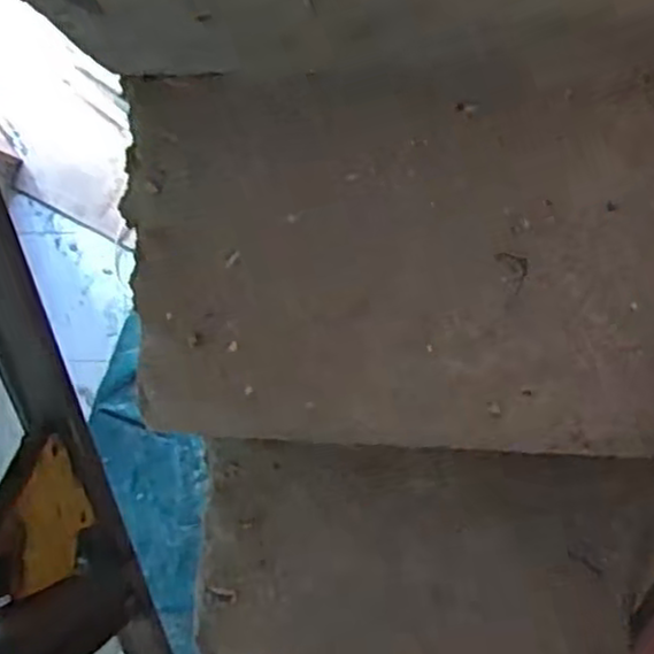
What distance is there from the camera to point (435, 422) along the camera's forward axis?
0.539m

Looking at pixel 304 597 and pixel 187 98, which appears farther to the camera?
pixel 304 597

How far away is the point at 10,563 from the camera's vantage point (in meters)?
0.417

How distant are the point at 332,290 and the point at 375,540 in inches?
11.40

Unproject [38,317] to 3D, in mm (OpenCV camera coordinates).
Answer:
(-145, -4, 422)

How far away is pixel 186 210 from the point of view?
0.566 m

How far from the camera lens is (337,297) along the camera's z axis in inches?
21.83

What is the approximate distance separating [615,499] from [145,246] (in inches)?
16.98

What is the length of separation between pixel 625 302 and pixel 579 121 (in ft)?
0.387

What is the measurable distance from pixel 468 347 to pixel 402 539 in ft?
0.882

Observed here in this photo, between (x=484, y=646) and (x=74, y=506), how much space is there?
0.445m

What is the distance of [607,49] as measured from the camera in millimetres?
534

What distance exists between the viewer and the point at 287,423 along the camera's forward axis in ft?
1.836

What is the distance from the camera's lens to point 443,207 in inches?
21.17

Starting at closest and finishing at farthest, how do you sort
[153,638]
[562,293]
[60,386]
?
[60,386] < [562,293] < [153,638]

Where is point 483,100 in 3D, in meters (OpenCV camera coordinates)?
(0.099, -0.143, 0.534)

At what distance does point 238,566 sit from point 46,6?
1.648 feet

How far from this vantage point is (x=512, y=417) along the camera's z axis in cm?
53.0

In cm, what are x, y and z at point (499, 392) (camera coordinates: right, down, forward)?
(10.9, 4.2, 53.3)

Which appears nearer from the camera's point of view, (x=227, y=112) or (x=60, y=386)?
(x=60, y=386)

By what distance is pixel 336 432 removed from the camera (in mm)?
556

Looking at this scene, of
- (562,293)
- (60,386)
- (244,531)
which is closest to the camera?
(60,386)
